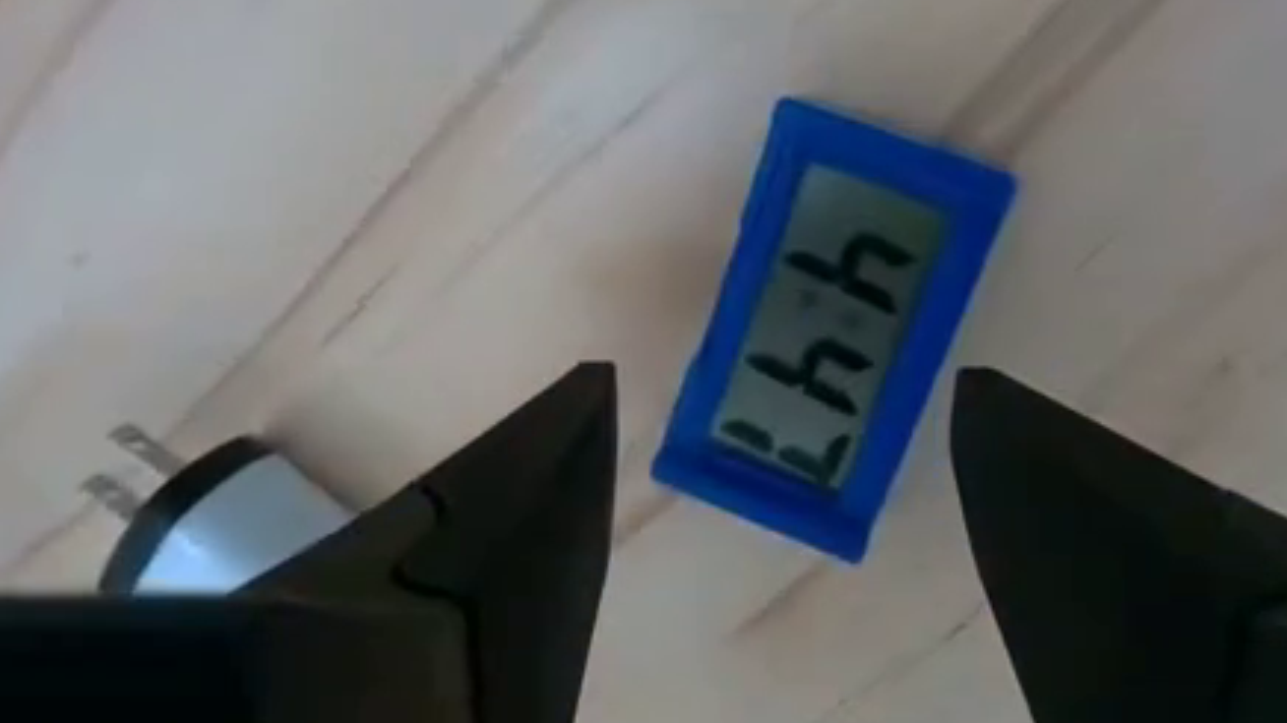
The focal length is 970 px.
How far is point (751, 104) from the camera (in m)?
0.149
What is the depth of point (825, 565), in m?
0.160
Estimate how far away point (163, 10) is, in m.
0.167
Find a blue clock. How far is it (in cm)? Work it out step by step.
Pixel: (830, 329)
Opposite edges: (758, 524), (900, 136)
Size in the image = √((900 - 758)² + (524 - 136)²) = 413 px
Real size ≈ 6.1 cm
Distance = focal length · real size / size in the image = 970 · 6.1 / 413 = 14.3 cm
